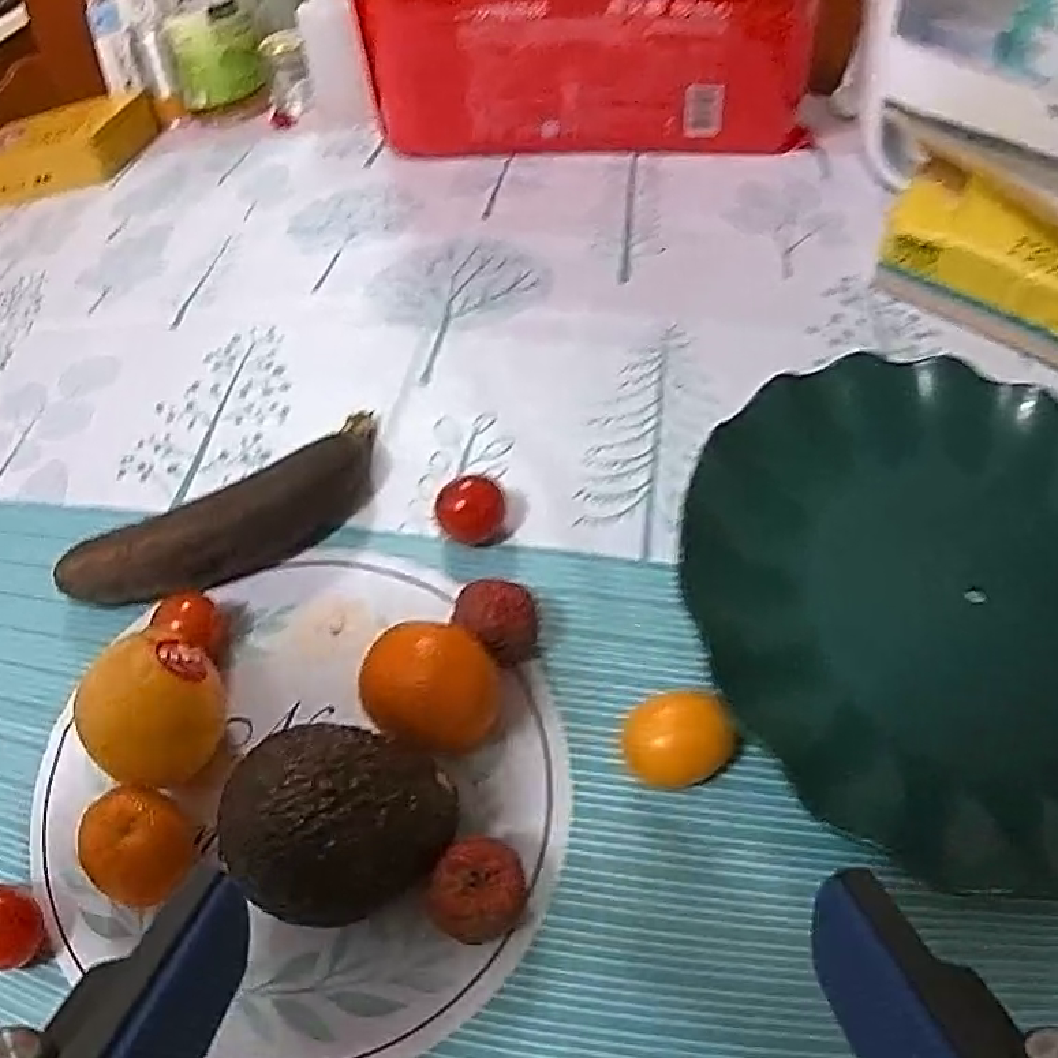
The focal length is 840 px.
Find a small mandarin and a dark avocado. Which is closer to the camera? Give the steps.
Small mandarin: at (677, 739), depth ≈ 24.8 cm
Dark avocado: at (339, 825), depth ≈ 21.4 cm
Compare the depths: 21.4 < 24.8
Closer: dark avocado
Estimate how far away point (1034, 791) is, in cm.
24.7
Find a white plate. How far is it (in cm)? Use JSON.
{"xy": [391, 1023], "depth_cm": 23.5}
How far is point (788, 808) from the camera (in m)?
0.261
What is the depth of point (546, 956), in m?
0.243
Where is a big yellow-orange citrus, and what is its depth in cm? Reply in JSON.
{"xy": [152, 716], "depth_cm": 24.6}
